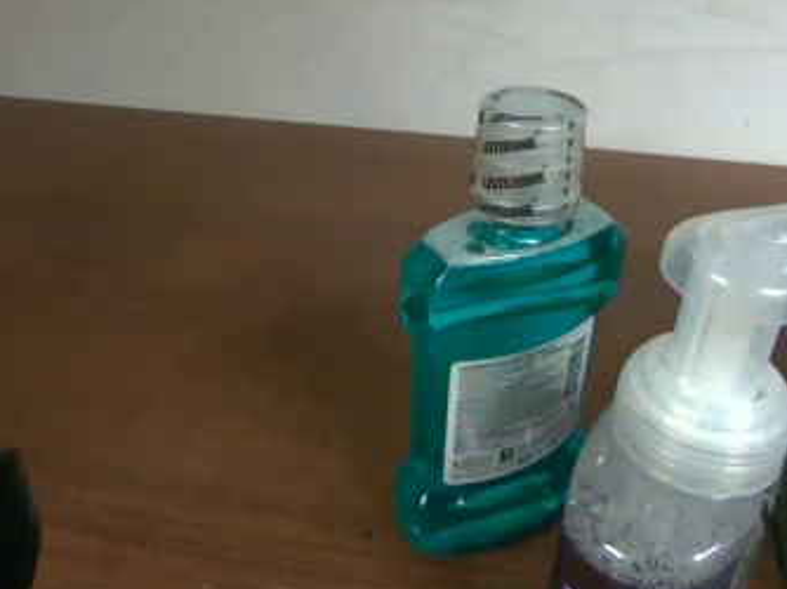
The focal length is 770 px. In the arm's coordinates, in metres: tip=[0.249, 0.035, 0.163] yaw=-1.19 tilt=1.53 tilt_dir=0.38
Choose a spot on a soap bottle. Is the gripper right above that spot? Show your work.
Soap bottle: pixel (679, 467)
Where the gripper would land: below the picture
Gap right in the picture ≈ 0.063 m
Gap up in the picture ≈ 0.058 m
Picture right, in the arm's axes = (cos(yaw), sin(yaw)) = (cos(-1.19), sin(-1.19)) = (0.372, -0.928)
Picture up, in the arm's axes = (-sin(yaw), cos(yaw)) = (0.928, 0.372)
Move = gap right × picture right + gap up × picture up = 0.063 × (0.372, -0.928) + 0.058 × (0.928, 0.372) = (0.077, -0.037) m
Target = tip + move = (0.249, 0.035) + (0.077, -0.037) = (0.326, -0.002) m
Length of the move = √(0.077² + (-0.037)²) = 0.085 m
Lined up (within 0.02 m)? 0.085 ≥ 0.02, so no
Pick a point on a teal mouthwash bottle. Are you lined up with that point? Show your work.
Teal mouthwash bottle: pixel (512, 269)
Where the gripper would land: below the picture
Gap right in the picture ≈ 0.031 m
Gap up in the picture ≈ 0.123 m
Picture right, in the arm's axes = (cos(yaw), sin(yaw)) = (cos(-1.19), sin(-1.19)) = (0.372, -0.928)
Picture up, in the arm's axes = (-sin(yaw), cos(yaw)) = (0.928, 0.372)
Move = gap right × picture right + gap up × picture up = 0.031 × (0.372, -0.928) + 0.123 × (0.928, 0.372) = (0.126, 0.017) m
Target = tip + move = (0.249, 0.035) + (0.126, 0.017) = (0.375, 0.052) m
Length of the move = √(0.126² + 0.017²) = 0.127 m
Lined up (within 0.02 m)? 0.127 ≥ 0.02, so no
